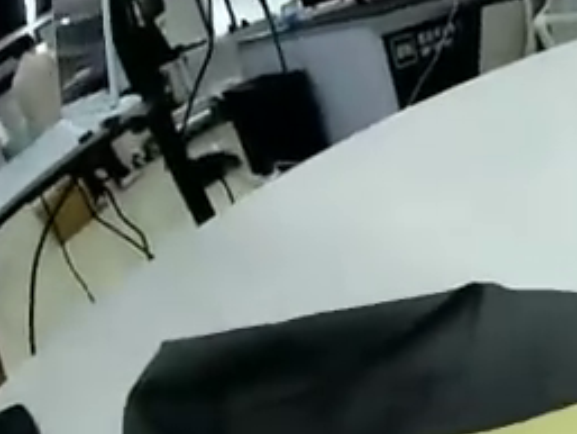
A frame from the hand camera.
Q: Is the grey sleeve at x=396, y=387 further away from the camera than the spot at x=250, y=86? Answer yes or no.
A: No.
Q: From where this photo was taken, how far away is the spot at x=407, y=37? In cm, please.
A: 188.6 cm.
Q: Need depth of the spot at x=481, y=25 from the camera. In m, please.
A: 1.984 m.
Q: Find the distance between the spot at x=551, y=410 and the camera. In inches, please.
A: 6.1 in.
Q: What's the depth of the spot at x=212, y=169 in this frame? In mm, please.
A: 3155 mm.
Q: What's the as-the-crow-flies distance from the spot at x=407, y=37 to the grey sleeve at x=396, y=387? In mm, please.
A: 1942 mm.
